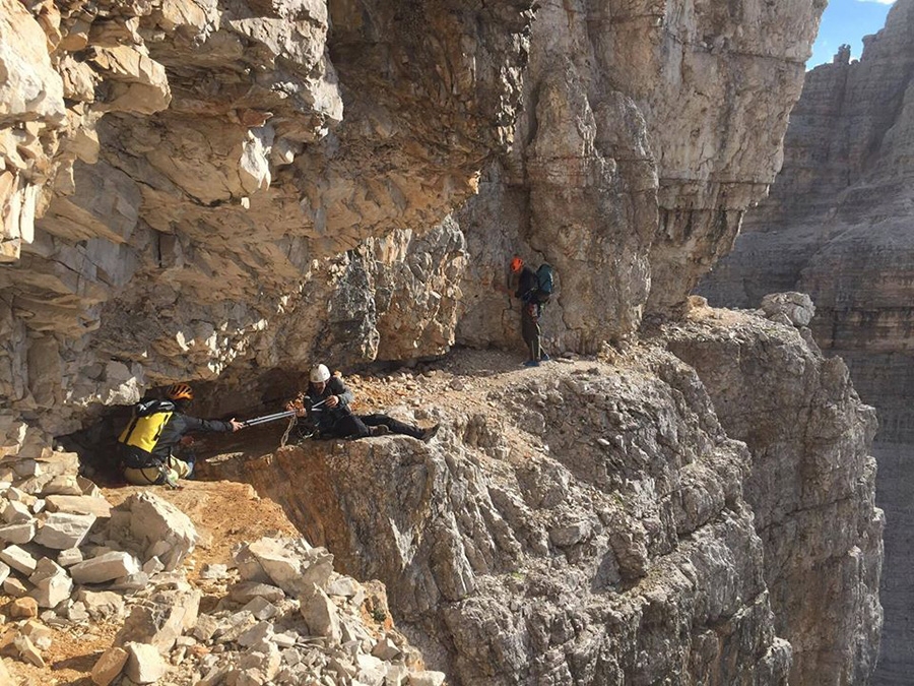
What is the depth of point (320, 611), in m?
5.363
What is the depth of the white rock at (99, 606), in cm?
525.4
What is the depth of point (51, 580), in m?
5.184
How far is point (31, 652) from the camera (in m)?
4.668
